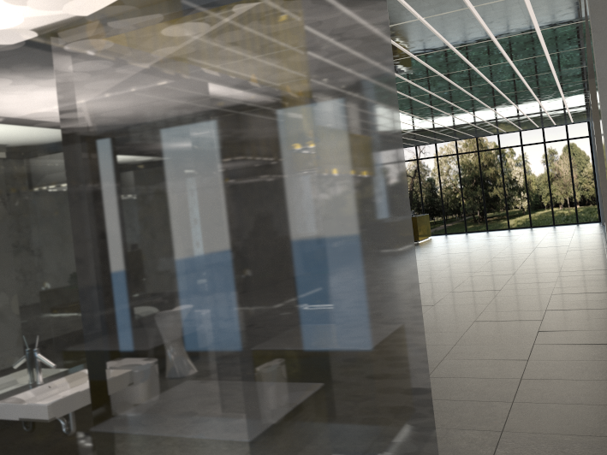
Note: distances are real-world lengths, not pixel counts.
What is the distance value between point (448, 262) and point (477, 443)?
70.7ft

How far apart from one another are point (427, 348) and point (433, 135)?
102ft

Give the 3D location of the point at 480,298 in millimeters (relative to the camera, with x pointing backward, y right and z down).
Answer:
(-18859, 4099, 1707)

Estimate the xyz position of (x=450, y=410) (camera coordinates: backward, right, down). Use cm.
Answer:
(-936, 169, 220)

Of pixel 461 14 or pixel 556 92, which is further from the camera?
pixel 556 92

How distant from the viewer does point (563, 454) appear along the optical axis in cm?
768

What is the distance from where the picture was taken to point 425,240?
149 feet

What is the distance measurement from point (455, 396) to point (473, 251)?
24233 mm

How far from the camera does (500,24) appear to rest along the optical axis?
16.0 metres

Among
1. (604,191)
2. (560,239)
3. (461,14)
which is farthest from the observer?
(560,239)

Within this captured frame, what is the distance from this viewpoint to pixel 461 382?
10.7 m

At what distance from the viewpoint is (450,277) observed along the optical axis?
24180 mm

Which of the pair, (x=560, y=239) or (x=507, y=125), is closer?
(x=560, y=239)

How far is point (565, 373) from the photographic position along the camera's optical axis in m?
10.9

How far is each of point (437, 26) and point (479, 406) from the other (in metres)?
8.48

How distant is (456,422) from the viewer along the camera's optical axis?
8891mm

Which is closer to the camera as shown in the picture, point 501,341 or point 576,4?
point 501,341

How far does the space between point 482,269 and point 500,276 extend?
7.89ft

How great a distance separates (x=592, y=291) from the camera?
735 inches

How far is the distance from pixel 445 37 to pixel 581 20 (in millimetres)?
2768

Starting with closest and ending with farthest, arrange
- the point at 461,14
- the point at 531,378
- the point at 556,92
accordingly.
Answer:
the point at 531,378
the point at 461,14
the point at 556,92

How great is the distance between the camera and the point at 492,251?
33138 millimetres

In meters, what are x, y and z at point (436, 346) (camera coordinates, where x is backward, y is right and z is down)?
(-13.35, 2.18, 2.05)
